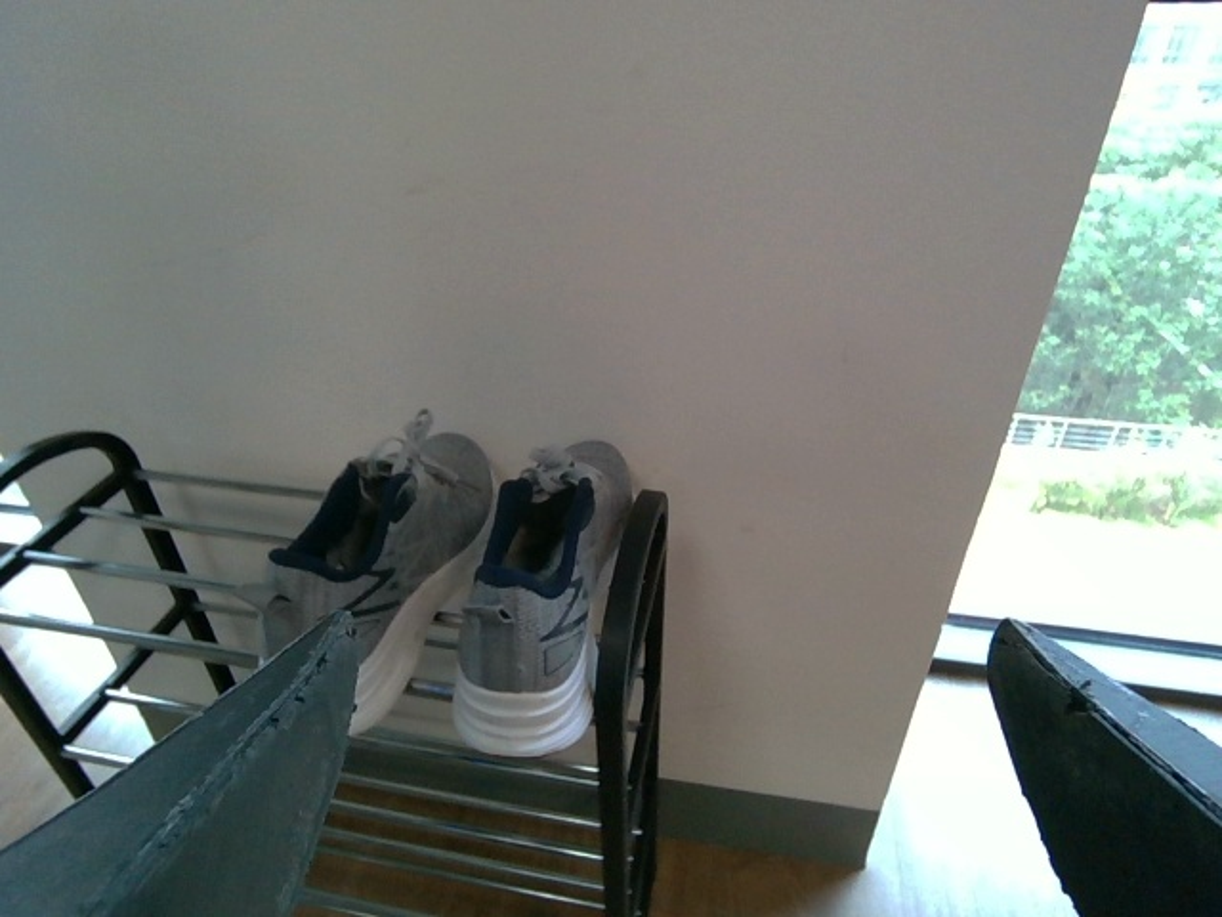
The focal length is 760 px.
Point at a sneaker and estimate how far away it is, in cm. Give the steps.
Position in the image: (524, 705)
Edge pixels: (474, 584), (588, 605)
Apparent size = sqrt((588 - 474)^2 + (605 - 584)^2) = 116 px
Physical size: about 6.9 cm
Distance from the camera = focal length * physical size / apparent size = 760 * 6.9 / 116 = 45.2 cm
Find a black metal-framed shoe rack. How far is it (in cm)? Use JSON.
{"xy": [451, 839], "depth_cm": 88.5}
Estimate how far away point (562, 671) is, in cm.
44.8
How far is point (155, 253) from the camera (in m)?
0.587
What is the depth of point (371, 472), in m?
0.515
